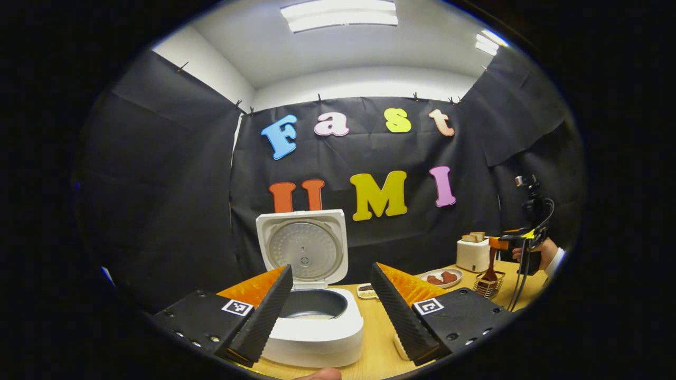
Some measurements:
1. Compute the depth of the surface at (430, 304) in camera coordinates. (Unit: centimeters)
6.0 centimeters
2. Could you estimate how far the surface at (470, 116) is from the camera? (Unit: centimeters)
86.4 centimeters
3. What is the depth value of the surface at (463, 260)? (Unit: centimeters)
52.5 centimeters
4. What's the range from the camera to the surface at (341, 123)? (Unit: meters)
0.976 meters
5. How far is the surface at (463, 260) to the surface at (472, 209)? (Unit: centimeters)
44.4 centimeters
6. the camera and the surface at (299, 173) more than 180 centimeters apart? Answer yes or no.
No
